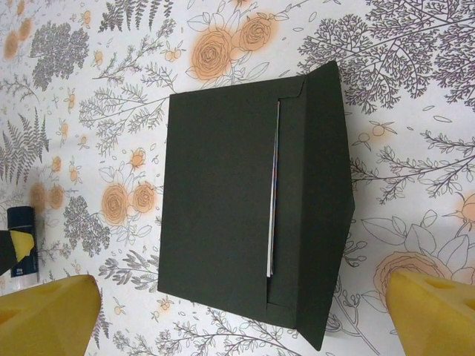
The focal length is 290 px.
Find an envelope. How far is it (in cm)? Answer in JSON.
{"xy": [215, 199], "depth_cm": 23.1}
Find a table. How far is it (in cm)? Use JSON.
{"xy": [415, 89], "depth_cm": 16.9}
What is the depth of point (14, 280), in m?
0.341
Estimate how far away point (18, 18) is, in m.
0.410
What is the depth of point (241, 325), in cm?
21.6
